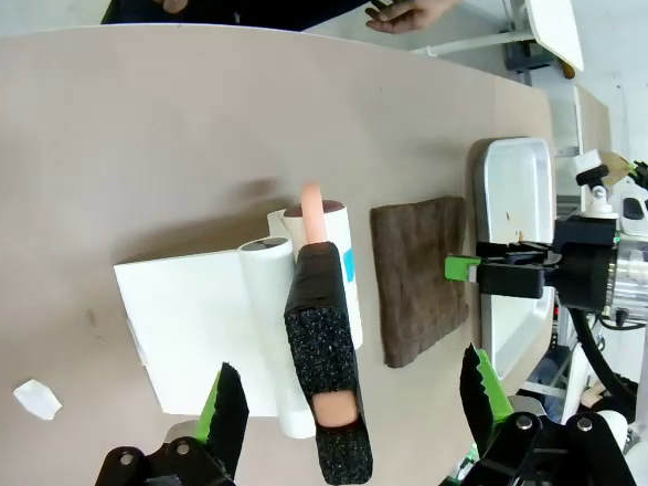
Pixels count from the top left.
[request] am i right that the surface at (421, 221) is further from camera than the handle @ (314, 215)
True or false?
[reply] true
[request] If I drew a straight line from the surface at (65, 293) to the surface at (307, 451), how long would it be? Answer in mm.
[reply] It's about 251mm.
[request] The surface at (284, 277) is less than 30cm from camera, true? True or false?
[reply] true
